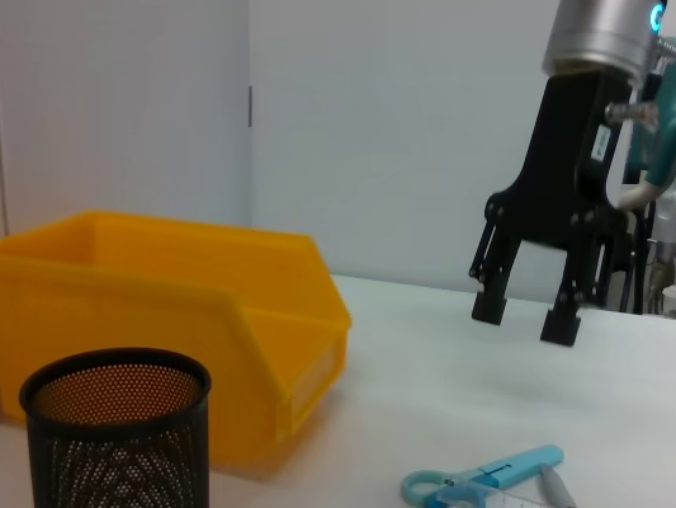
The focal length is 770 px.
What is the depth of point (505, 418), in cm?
56.2
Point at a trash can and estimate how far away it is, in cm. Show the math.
Position in the image: (147, 427)
Endpoints: (32, 475), (207, 475)
Span in pixels = 207 - 32 = 175 px
Physical span: about 7.5 cm
Depth = focal length * physical span / span in pixels = 770 * 7.5 / 175 = 33.0 cm
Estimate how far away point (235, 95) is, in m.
0.83
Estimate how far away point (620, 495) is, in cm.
47.0
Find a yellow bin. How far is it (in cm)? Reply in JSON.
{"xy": [244, 329], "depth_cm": 43.8}
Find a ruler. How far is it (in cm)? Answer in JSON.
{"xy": [497, 506], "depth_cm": 44.5}
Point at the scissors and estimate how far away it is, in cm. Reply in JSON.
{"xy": [421, 487], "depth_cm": 46.8}
